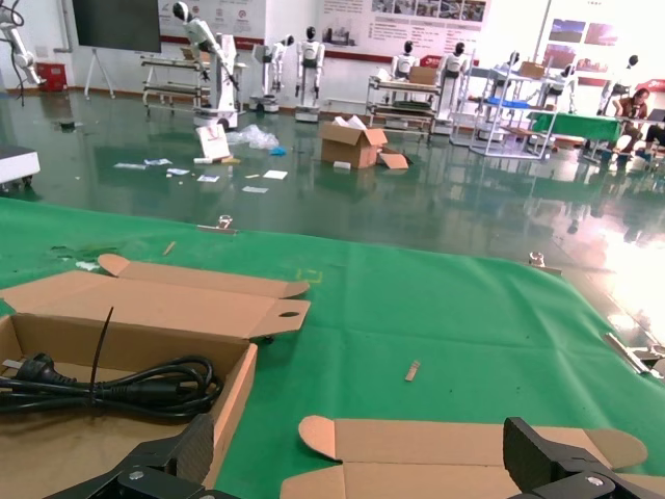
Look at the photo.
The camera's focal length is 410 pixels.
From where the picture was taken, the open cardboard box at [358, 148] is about 417 cm away.
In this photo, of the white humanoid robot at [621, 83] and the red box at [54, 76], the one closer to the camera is the white humanoid robot.
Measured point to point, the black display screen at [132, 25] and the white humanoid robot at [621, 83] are 676 cm apart.
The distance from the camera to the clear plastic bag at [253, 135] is 486 cm.
